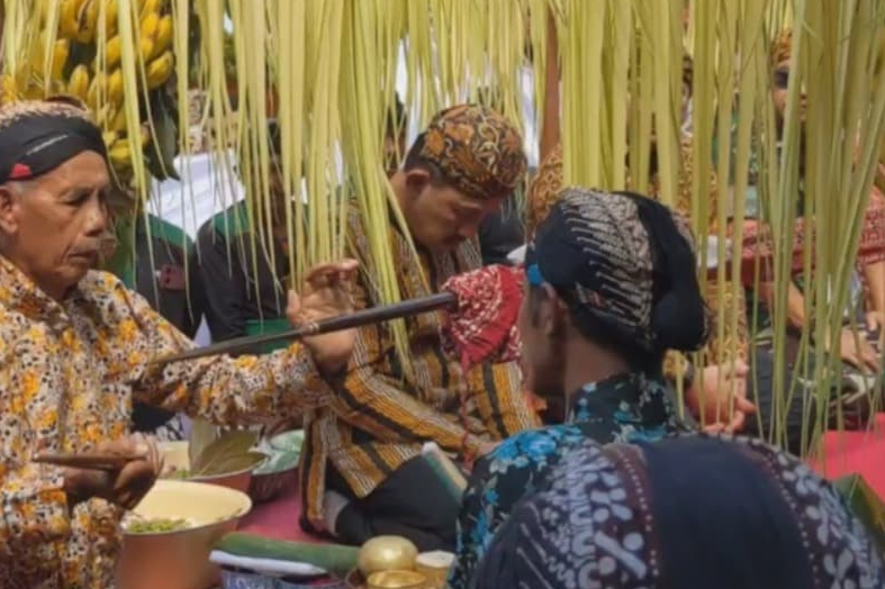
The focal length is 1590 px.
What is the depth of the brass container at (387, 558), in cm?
258.6
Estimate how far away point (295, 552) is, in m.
2.88
